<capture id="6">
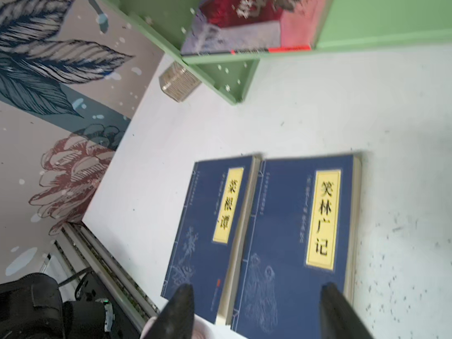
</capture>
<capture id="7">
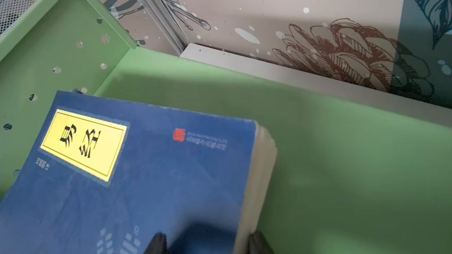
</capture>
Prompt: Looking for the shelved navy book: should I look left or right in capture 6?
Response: Right

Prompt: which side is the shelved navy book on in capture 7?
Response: Left

